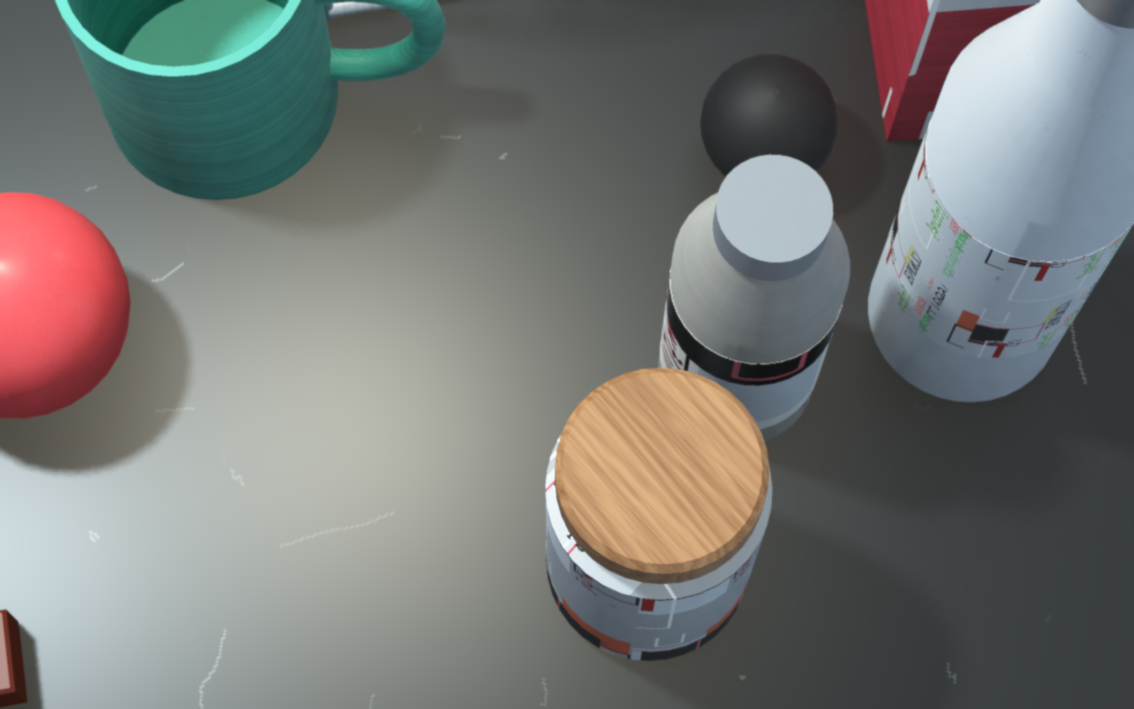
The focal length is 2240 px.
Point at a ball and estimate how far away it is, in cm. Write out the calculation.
Location: (769, 113)
Endpoints: (700, 118), (837, 110)
Size in pixels = sqrt((837 - 700)^2 + (118 - 110)^2) = 137 px
True size: about 4.2 cm
Distance = focal length * true size / size in pixels = 2240 * 4.2 / 137 = 68.7 cm
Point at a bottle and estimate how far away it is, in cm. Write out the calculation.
Location: (758, 288)
Endpoints: (671, 264), (836, 318)
Size in pixels = sqrt((836 - 671)^2 + (318 - 264)^2) = 174 px
True size: about 4.7 cm
Distance = focal length * true size / size in pixels = 2240 * 4.7 / 174 = 60.5 cm
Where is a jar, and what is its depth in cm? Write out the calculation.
Location: (655, 512)
Endpoints: (546, 514), (769, 514)
Size in pixels = 769 - 546 = 223 px
True size: about 5.9 cm
Distance = focal length * true size / size in pixels = 2240 * 5.9 / 223 = 59.3 cm
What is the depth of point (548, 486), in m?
0.593
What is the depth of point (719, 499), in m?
0.572
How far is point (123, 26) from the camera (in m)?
0.715
